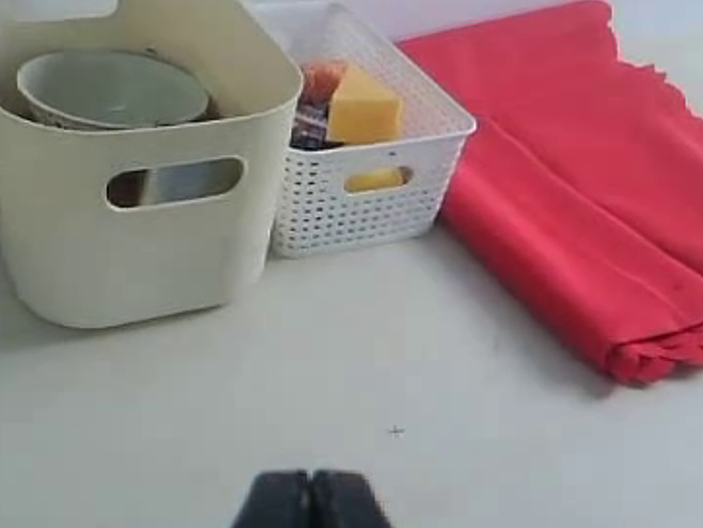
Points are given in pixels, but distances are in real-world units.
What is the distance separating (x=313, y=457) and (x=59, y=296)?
172mm

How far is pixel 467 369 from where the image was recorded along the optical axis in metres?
0.584

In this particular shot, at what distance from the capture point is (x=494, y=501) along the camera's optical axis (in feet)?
1.656

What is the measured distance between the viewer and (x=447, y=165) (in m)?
0.657

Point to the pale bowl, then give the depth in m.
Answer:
(109, 82), 0.696 m

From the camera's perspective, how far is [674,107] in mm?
871

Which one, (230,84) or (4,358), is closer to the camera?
(4,358)

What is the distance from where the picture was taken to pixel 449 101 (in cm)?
66.3

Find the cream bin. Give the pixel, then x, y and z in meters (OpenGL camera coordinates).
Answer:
[109,253], at (-0.133, 0.006, -0.519)

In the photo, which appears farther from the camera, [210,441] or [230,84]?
[230,84]

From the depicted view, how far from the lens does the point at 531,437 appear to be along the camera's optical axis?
1.792 ft

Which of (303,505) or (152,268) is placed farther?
(152,268)

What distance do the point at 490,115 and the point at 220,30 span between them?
0.889ft

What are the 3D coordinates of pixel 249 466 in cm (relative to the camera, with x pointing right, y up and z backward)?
(-5.4, -10.7, -49.7)

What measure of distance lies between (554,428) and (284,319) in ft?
0.571

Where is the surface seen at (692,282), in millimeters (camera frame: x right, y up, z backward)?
(228, -13, -654)

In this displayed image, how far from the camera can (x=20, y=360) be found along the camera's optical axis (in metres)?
0.533

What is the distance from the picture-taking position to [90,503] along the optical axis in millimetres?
464

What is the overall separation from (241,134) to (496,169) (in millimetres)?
295
